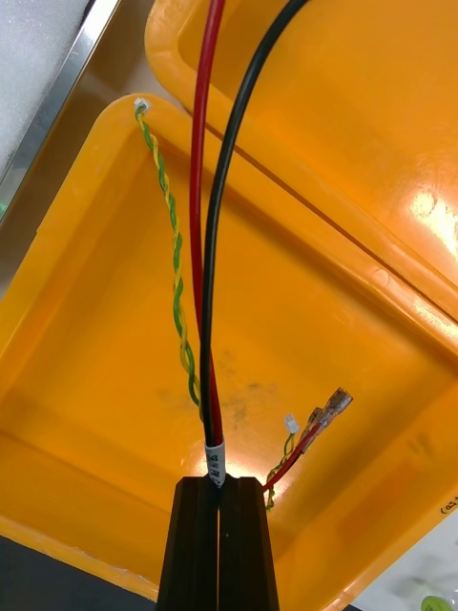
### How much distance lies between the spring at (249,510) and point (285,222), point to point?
I can't answer that: there isn't a spring in the photo.

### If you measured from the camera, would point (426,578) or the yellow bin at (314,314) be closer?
Of point (426,578) and the yellow bin at (314,314), the one in front from the camera's view is the yellow bin at (314,314).

